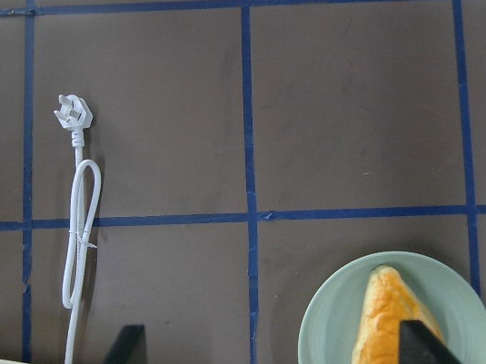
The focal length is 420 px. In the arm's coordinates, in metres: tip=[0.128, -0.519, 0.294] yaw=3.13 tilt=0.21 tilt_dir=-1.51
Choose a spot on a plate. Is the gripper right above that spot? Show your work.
Plate: at (327, 324)
Going straight down, the gripper lands at: (255, 265)
Error right in the picture ≈ 0.074 m
Error up in the picture ≈ -0.061 m
Picture right, in the arm's axes = (cos(yaw), sin(yaw)) = (cos(3.13), sin(3.13)) = (-1.000, 0.012)
Picture up, in the arm's axes = (-sin(yaw), cos(yaw)) = (-0.012, -1.000)
Move = error right × picture right + error up × picture up = 0.074 × (-1.000, 0.012) + (-0.061) × (-0.012, -1.000) = (-0.073, 0.062) m
Goal = tip + move = (0.128, -0.519) + (-0.073, 0.062) = (0.055, -0.457) m
Distance to move = √((-0.073)² + 0.062²) = 0.096 m
Lined up (within 0.02 m)? 0.096 ≥ 0.02, so no
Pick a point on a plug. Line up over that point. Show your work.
Plug: at (71, 112)
Going straight down, the gripper lands at: (255, 265)
Error right in the picture ≈ -0.191 m
Error up in the picture ≈ 0.163 m
Picture right, in the arm's axes = (cos(yaw), sin(yaw)) = (cos(3.13), sin(3.13)) = (-1.000, 0.012)
Picture up, in the arm's axes = (-sin(yaw), cos(yaw)) = (-0.012, -1.000)
Move = error right × picture right + error up × picture up = -0.191 × (-1.000, 0.012) + 0.163 × (-0.012, -1.000) = (0.189, -0.165) m
Goal = tip + move = (0.128, -0.519) + (0.189, -0.165) = (0.317, -0.684) m
Distance to move = √(0.189² + (-0.165)²) = 0.251 m
Lined up before the move (within 0.02 m)? 0.251 ≥ 0.02, so no
